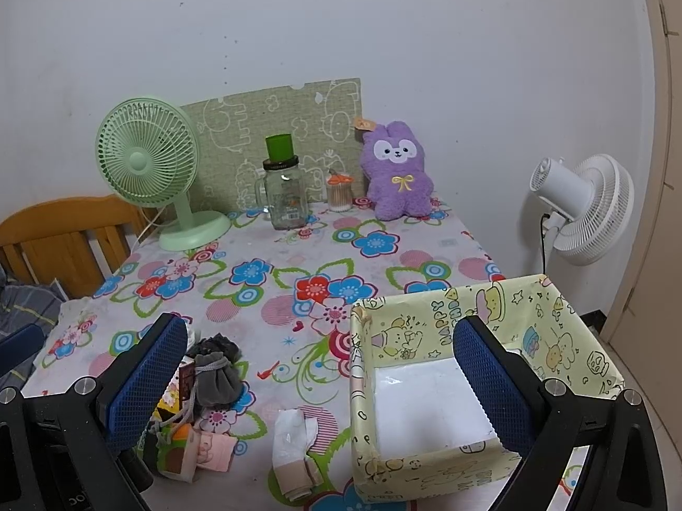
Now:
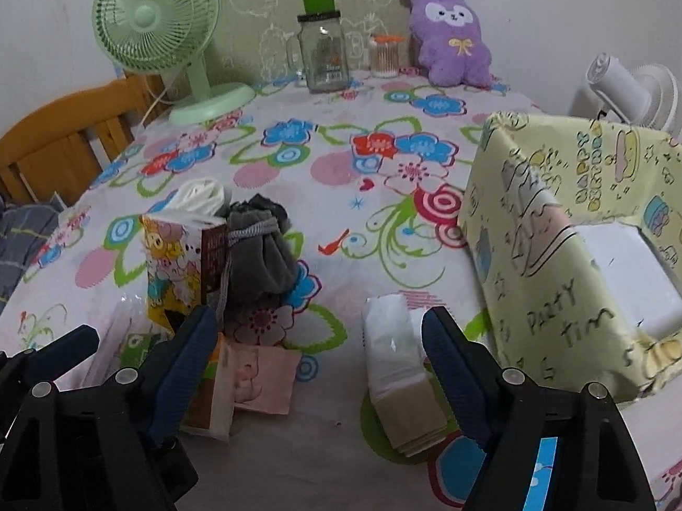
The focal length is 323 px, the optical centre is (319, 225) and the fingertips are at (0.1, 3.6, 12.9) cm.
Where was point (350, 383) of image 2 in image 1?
[264, 458]
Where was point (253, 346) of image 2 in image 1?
[210, 432]
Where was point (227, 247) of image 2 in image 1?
[194, 375]
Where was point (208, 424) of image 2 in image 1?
[179, 472]
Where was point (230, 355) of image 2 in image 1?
[195, 436]
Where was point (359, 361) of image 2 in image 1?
[270, 446]
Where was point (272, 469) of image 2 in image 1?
[215, 501]
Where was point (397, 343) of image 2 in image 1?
[291, 438]
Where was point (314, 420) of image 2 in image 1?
[242, 476]
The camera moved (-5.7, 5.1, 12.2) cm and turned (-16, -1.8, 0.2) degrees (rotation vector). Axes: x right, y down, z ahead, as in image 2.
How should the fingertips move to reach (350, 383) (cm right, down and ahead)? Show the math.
Same point in image 1: (264, 458)
Lens distortion: too large to triangulate
Depth by eye ≈ 16.1 cm
Right of the camera ≈ 1.7 cm
Down from the camera ≈ 8.6 cm
Offset = (right, down, depth) − fingertips = (1.7, 8.6, 16.1) − (0.1, 3.6, 12.9) = (1.6, 5.0, 3.2) cm
Would closing now pinch that exact spot? no
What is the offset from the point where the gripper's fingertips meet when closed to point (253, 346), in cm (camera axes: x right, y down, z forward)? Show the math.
Same point in image 1: (210, 432)
Lens distortion: too large to triangulate
Depth by eye ≈ 17.7 cm
Right of the camera ≈ -3.8 cm
Down from the camera ≈ 7.0 cm
Offset = (right, down, depth) − fingertips = (-3.8, 7.0, 17.7) − (0.1, 3.6, 12.9) = (-3.9, 3.4, 4.8) cm
Would closing now pinch that exact spot? no
